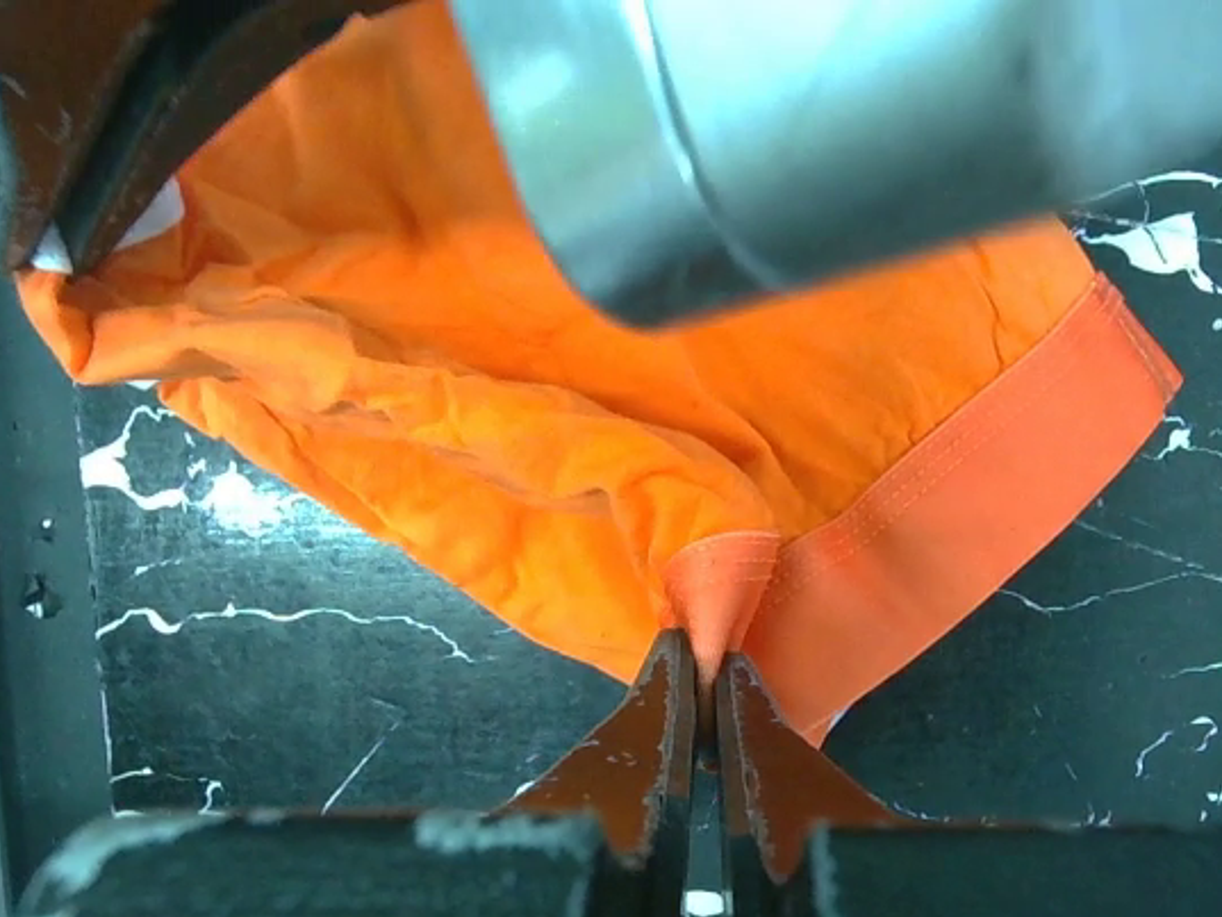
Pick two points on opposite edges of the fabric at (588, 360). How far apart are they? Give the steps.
Real size ≈ 18.7 cm
Edge pixels: (183, 216), (1062, 529)
Apparent size = √((1062 − 183)² + (529 − 216)²) = 933 px
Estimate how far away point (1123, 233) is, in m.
0.206
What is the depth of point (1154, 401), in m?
0.204
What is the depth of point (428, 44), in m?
0.169
